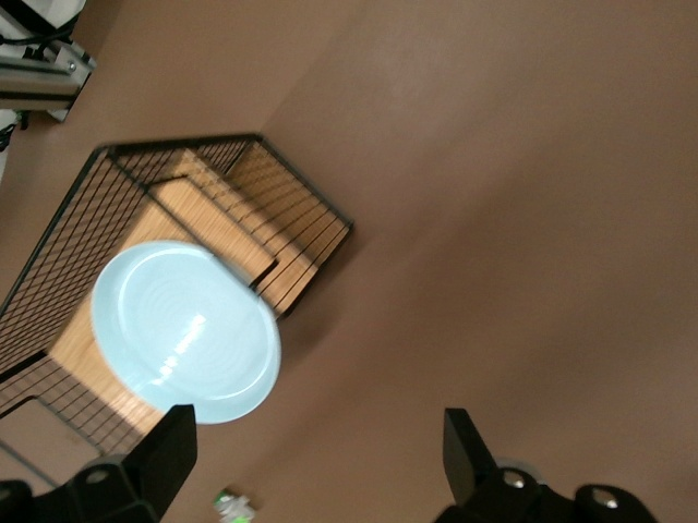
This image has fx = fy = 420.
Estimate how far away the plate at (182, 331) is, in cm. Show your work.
True size ≈ 18.4 cm
Opposite edges: (108, 263), (259, 403)
Size in the image = sqrt((259 - 108)^2 + (403 - 263)^2) = 206 px
Depth = focal length * true size / size in the image = 420 * 18.4 / 206 = 37.5 cm
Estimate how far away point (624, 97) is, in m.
0.408
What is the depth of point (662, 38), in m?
0.388
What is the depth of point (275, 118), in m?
0.477
